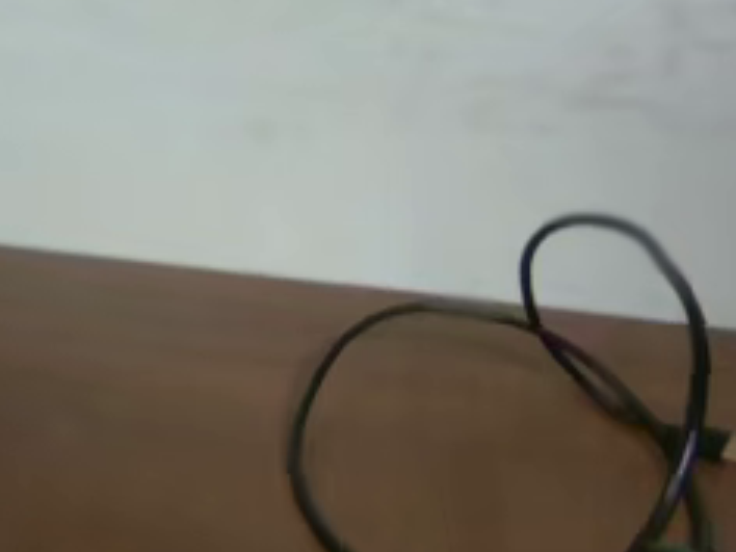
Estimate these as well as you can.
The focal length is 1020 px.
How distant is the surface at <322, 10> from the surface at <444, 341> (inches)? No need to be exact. The straight-line distance between the surface at <444, 341> and the surface at <322, 10> is 8 in.
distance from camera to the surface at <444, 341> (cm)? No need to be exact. The surface at <444, 341> appears at a camera distance of 62 cm.
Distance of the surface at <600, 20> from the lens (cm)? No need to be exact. In camera coordinates, the surface at <600, 20> has a depth of 59 cm.
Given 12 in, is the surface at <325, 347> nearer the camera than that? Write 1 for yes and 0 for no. 0
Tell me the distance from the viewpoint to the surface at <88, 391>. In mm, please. The z-distance from the camera to the surface at <88, 391> is 519 mm.
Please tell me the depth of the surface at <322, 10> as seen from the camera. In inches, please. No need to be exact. The estimated depth of the surface at <322, 10> from the camera is 23 in.
